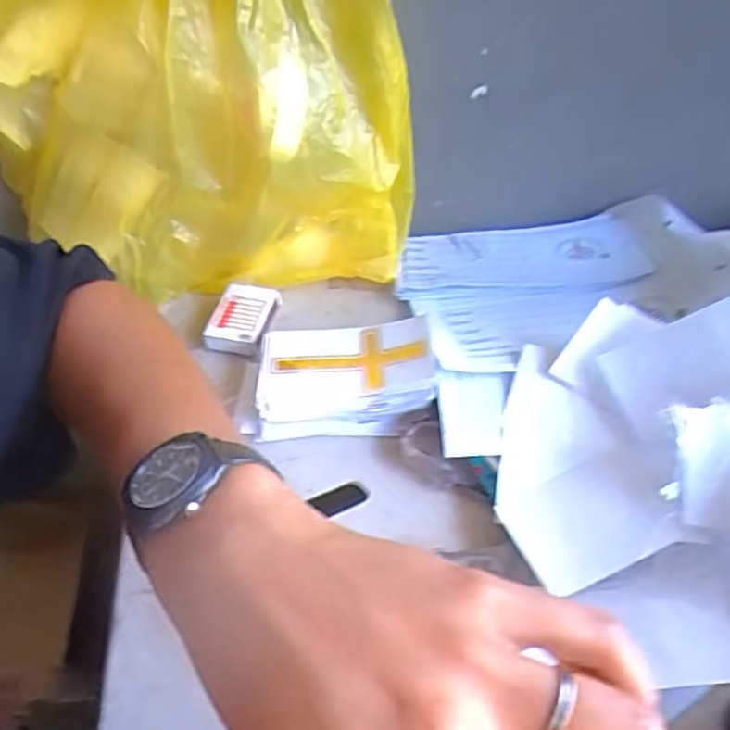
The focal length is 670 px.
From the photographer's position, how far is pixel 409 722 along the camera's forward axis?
15.6cm

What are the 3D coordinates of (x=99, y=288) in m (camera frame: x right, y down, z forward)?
(-0.130, -0.037, 0.330)

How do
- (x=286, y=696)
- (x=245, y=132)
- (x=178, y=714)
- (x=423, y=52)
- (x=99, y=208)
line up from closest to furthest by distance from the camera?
(x=286, y=696), (x=178, y=714), (x=245, y=132), (x=99, y=208), (x=423, y=52)

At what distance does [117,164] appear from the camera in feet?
1.36

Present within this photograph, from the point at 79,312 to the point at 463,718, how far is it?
249mm

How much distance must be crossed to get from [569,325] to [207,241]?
0.25m

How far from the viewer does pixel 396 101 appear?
16.99 inches

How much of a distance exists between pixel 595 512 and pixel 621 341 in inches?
4.08

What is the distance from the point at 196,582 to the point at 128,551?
7.36 inches

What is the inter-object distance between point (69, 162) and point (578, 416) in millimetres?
345

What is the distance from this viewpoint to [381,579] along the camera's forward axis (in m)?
0.19

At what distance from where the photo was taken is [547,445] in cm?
38.2

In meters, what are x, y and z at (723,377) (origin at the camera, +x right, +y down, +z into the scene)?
(0.189, 0.007, 0.355)

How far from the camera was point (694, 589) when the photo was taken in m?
0.33

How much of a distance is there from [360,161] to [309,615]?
1.042 feet

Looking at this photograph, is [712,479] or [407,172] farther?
[407,172]

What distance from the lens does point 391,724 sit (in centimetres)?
15.6

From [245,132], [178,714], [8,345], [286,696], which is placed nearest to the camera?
[286,696]

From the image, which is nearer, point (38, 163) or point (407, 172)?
point (38, 163)

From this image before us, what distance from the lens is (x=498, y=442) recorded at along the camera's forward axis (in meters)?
0.39

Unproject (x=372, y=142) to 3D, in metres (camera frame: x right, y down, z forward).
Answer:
(0.005, -0.144, 0.435)

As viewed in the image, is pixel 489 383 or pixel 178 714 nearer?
pixel 178 714

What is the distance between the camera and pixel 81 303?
32.2 centimetres
